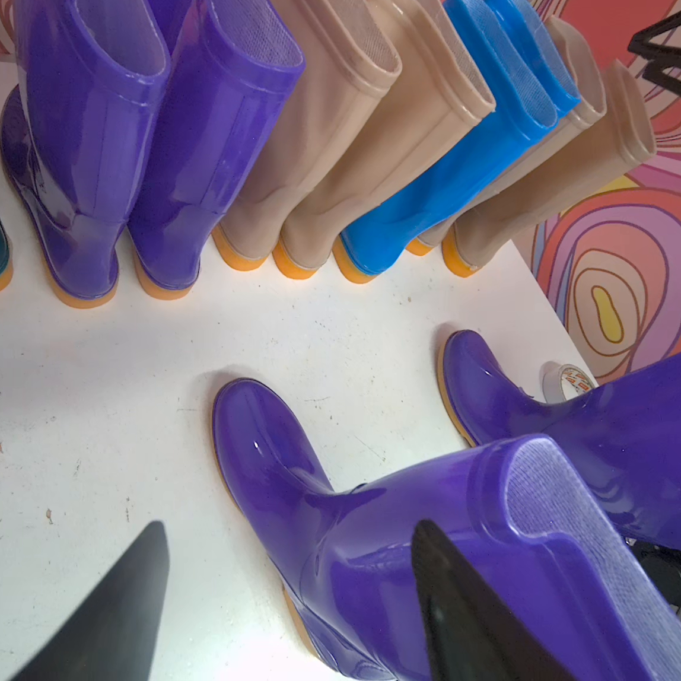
What is the fingertip distance to the purple rain boots located at <680, 438>?
16 inches.

